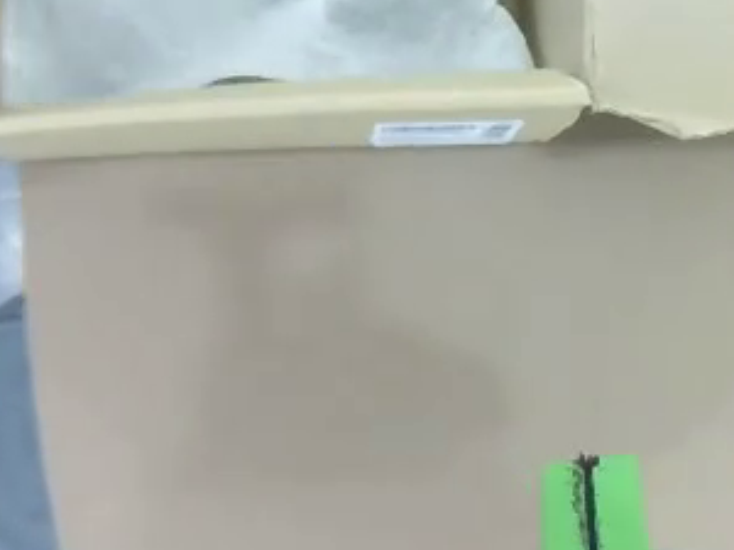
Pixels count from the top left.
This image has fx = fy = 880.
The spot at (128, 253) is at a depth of 38 cm.
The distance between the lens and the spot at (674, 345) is 38 cm.
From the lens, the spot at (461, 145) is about 37 cm away.
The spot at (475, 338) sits 38 cm from the camera.
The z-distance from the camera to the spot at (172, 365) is 38 cm.
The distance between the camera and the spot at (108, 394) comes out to 38 cm.
